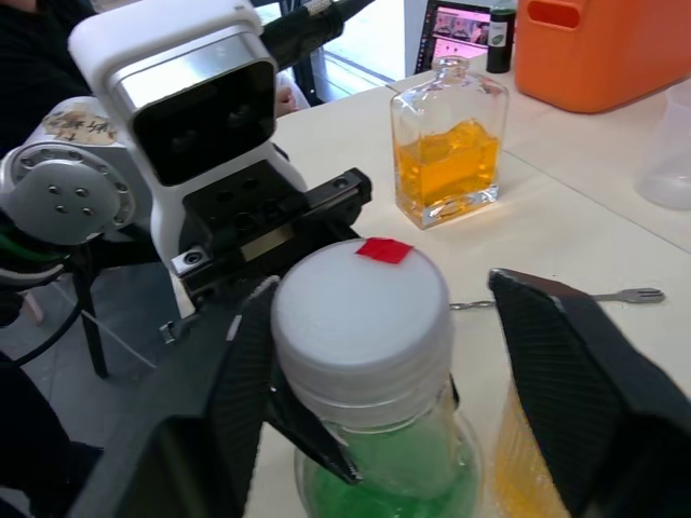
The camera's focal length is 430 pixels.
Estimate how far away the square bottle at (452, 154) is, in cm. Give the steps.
Real size ≈ 14.7 cm
Opposite edges: (446, 58), (456, 218)
Size in the image = √((456 − 446)² + (218 − 58)²) = 160 px
Depth = focal length × real size ÷ size in the image = 430 × 14.7 ÷ 160 = 39.5 cm
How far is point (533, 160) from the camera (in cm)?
48.7
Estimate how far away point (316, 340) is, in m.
0.079
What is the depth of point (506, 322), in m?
0.096
